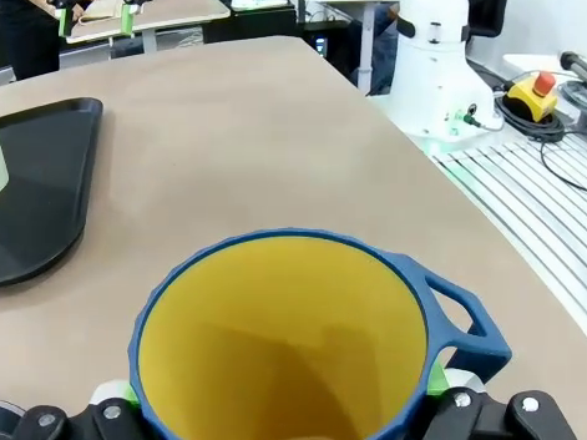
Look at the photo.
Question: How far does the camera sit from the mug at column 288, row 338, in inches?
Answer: Its depth is about 5.9 in.

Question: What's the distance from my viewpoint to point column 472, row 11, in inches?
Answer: I'd estimate 99.3 in.

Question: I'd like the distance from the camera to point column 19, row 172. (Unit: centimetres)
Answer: Looks like 40.3 cm.

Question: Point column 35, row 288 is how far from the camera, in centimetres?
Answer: That's 28.0 cm.

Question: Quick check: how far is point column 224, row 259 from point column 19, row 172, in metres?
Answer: It comes to 0.380 m.

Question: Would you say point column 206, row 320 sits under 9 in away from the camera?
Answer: Yes

